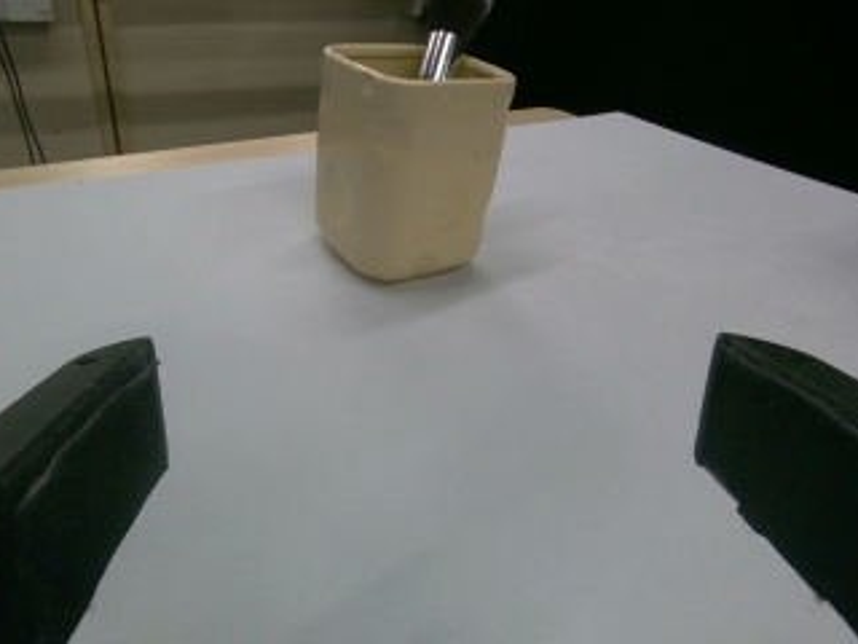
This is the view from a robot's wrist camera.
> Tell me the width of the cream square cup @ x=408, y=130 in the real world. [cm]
I'd put it at 9.7 cm.
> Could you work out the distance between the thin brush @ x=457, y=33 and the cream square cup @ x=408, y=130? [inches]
It's about 3.2 in.
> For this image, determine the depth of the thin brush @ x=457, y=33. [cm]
The camera is 30.8 cm from the thin brush @ x=457, y=33.
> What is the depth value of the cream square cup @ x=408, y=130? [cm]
Approximately 26.6 cm.
